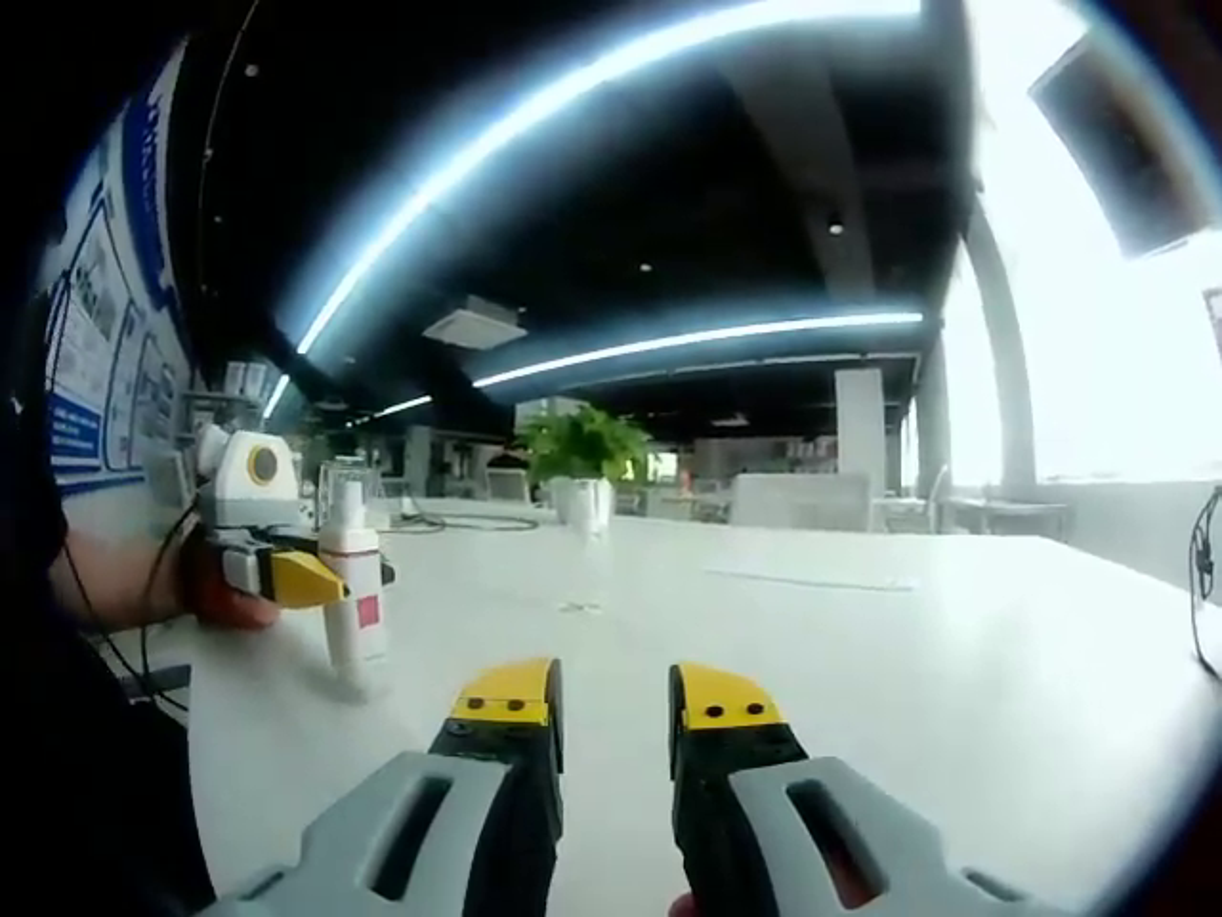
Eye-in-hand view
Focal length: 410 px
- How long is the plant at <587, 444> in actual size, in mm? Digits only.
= 313
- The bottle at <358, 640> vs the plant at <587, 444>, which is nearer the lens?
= bottle
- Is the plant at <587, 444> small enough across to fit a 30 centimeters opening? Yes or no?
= yes
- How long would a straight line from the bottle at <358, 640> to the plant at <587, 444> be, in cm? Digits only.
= 83.9
